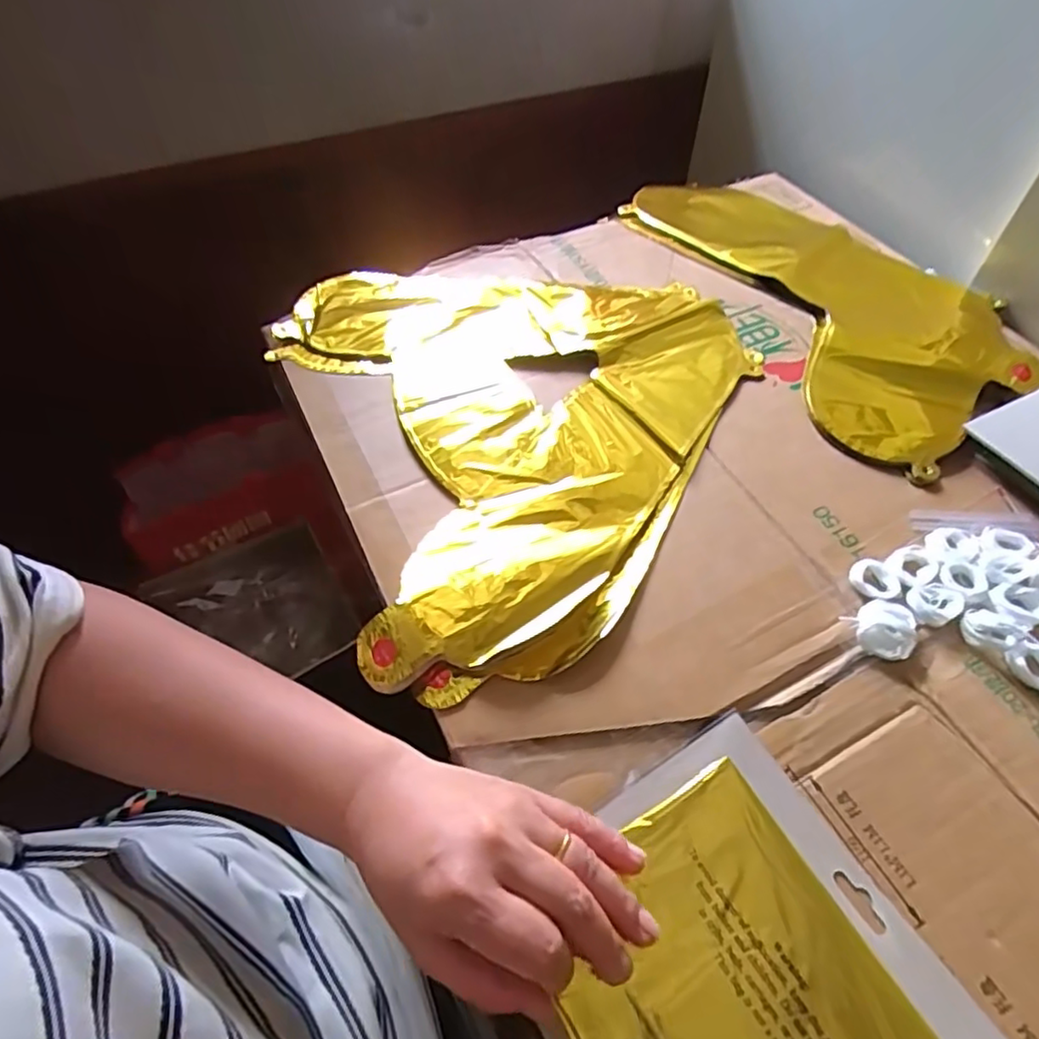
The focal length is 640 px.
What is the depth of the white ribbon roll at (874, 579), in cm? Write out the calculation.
Endpoints: (848, 580), (899, 580)
Actual size: about 3.1 cm
Apparent size = 899 - 848 = 51 px
Depth = focal length * actual size / apparent size = 640 * 3.1 / 51 = 38.9 cm
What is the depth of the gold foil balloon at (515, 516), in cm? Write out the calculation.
Endpoints: (266, 358), (762, 358)
Actual size: about 37.2 cm
Apparent size = 762 - 266 = 496 px
Depth = focal length * actual size / apparent size = 640 * 37.2 / 496 = 48.0 cm
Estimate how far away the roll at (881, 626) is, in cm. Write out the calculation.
Endpoints: (855, 630), (918, 630)
Actual size: about 3.7 cm
Apparent size = 918 - 855 = 63 px
Depth = focal length * actual size / apparent size = 640 * 3.7 / 63 = 37.6 cm
